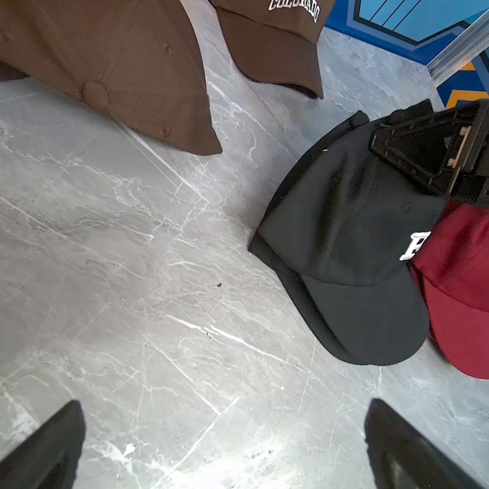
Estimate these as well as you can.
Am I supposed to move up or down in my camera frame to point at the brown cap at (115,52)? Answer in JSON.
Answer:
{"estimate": "up"}
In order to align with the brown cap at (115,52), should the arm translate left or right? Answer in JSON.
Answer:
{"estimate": "left"}
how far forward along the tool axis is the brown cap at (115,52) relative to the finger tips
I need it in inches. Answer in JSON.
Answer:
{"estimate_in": 6.4}
